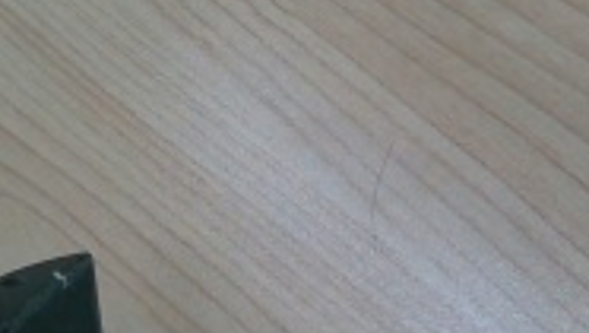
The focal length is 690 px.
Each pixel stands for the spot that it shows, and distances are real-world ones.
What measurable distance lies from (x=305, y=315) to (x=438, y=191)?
0.034 metres

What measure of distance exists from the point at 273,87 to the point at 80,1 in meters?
0.054

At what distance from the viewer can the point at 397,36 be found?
0.150 metres

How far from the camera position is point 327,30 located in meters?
0.153

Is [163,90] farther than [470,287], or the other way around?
[163,90]

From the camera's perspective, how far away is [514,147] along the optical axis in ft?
0.427

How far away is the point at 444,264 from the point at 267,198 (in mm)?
36

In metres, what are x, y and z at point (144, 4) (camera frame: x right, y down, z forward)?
(-0.033, -0.036, 0.165)

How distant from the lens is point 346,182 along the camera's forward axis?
131mm

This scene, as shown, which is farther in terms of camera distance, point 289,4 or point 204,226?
point 289,4

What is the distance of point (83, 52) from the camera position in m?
0.159

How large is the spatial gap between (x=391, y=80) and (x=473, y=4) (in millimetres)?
28

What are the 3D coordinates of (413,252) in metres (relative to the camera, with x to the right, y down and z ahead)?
(0.021, 0.015, 0.121)

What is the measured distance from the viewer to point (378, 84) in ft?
0.470

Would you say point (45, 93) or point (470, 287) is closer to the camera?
point (470, 287)

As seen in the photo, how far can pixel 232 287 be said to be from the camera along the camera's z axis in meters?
0.122

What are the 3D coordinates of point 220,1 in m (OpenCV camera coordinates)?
(-0.016, -0.037, 0.162)

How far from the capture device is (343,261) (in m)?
0.121

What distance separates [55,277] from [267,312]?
0.045 m

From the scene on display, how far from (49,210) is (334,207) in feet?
0.179

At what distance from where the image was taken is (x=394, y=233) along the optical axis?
123 mm
